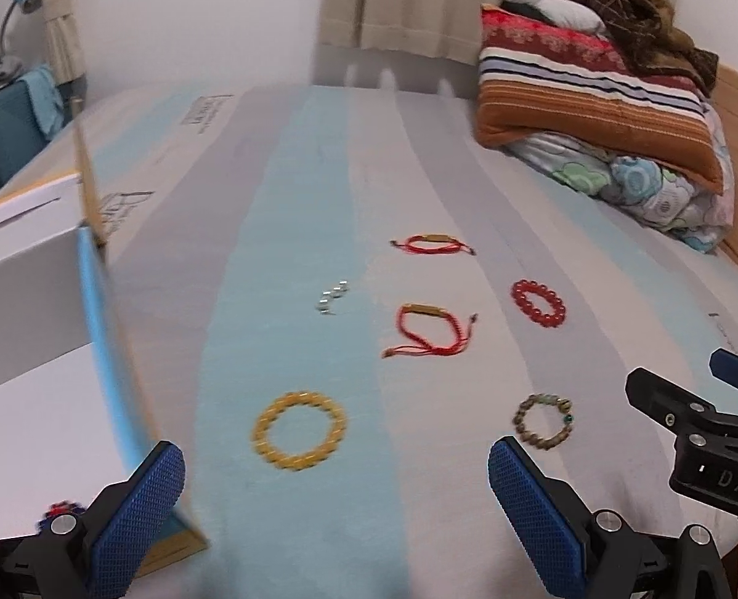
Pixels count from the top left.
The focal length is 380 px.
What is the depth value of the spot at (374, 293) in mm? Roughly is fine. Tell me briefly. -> Maybe 383 millimeters.
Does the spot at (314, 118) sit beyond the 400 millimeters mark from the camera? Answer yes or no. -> yes
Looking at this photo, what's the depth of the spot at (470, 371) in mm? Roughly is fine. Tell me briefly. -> Somewhere near 322 millimeters.
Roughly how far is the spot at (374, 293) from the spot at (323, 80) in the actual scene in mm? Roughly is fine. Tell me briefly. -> Straight line: 1004 millimeters.
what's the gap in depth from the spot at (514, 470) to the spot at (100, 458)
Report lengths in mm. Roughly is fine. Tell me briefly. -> That's about 117 millimeters.
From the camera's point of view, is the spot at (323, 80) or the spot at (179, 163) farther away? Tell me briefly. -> The farther one is the spot at (323, 80).
